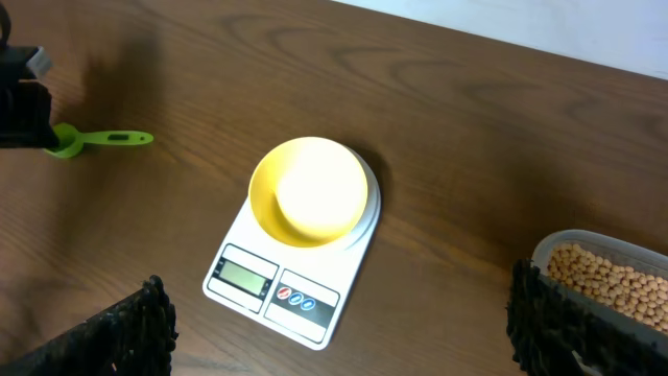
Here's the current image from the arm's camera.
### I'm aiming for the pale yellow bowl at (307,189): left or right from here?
left

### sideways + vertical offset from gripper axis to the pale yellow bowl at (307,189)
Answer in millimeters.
28 mm left and 89 mm down

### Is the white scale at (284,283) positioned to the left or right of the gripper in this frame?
left

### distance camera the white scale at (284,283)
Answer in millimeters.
364 mm

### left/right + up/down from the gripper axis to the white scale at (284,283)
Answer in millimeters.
51 mm left and 175 mm down

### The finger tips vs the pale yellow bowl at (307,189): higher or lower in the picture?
lower

